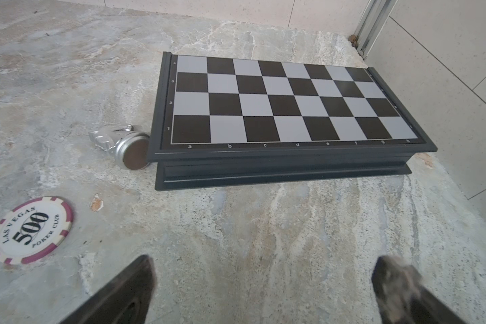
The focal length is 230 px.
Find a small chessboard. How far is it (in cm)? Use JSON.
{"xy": [235, 103], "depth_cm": 20.2}
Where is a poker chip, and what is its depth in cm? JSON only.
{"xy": [33, 228], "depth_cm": 14.6}
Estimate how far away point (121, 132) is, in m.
0.189
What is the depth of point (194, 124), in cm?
17.7
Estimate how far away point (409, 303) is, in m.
0.073
